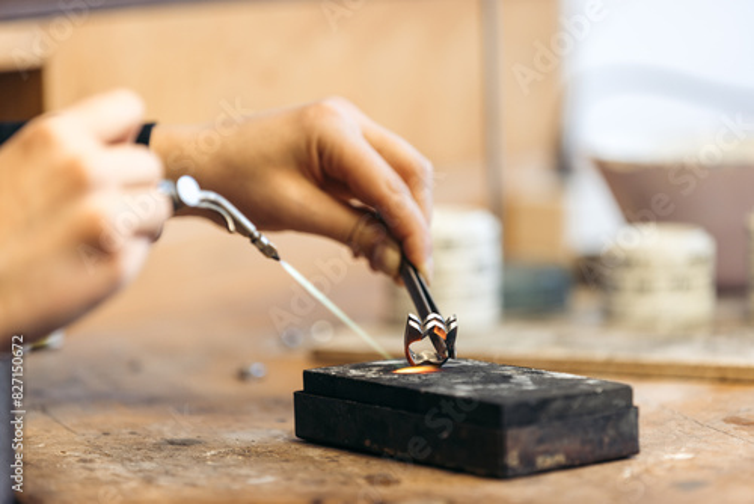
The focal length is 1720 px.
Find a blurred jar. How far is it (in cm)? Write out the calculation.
Location: (659, 276)
Edges: (603, 278), (714, 276)
Span in pixels = sqrt((714 - 603)^2 + (278 - 276)^2) = 111 px
Physical span: about 7.1 cm
Distance from the camera = focal length * physical span / span in pixels = 1720 * 7.1 / 111 = 110.0 cm
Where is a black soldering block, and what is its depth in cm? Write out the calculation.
Location: (469, 417)
Edges: (294, 405), (635, 426)
Span in pixels = sqrt((635 - 294)^2 + (426 - 405)^2) = 342 px
Physical span: about 14.8 cm
Distance from the camera = focal length * physical span / span in pixels = 1720 * 14.8 / 342 = 74.4 cm
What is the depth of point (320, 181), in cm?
91.9
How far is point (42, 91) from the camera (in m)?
1.152
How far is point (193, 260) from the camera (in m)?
1.351
